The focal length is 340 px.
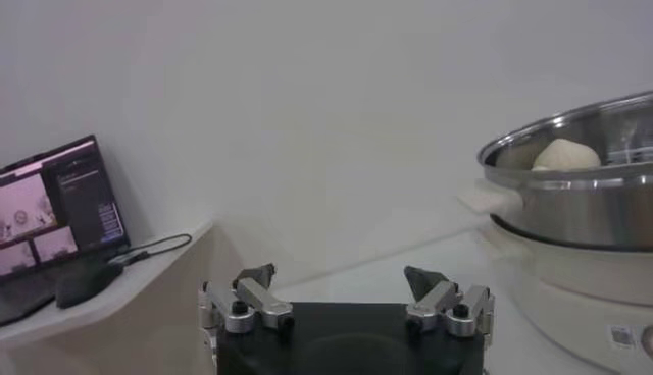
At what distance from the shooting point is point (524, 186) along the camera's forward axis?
1.050 ft

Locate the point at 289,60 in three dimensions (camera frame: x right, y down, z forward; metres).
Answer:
(-0.078, -0.257, 0.670)

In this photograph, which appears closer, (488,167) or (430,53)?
(488,167)

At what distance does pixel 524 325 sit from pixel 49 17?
100.7 centimetres

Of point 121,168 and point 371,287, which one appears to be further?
point 121,168

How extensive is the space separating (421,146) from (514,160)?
240 mm

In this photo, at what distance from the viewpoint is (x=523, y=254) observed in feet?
1.161

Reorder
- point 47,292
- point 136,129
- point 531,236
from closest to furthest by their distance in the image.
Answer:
point 531,236 → point 47,292 → point 136,129

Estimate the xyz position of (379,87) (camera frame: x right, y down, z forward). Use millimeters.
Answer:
(101, -203, 669)

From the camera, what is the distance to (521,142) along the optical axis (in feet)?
1.534

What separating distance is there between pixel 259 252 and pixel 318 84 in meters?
0.388

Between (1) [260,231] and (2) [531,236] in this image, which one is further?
(1) [260,231]

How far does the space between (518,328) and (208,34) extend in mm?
729

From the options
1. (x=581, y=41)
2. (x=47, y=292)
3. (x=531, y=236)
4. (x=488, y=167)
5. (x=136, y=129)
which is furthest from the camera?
(x=136, y=129)

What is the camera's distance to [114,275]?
0.521 m

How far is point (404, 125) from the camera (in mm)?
682

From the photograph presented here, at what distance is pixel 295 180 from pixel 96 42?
499 mm

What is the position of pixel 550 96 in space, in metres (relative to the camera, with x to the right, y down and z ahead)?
(0.432, -0.180, 0.646)

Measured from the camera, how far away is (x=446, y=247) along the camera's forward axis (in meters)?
0.687

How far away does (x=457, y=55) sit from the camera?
0.646 meters

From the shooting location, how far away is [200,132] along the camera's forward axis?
711 millimetres

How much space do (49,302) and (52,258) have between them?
28.6 cm

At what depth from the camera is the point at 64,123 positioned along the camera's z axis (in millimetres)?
723
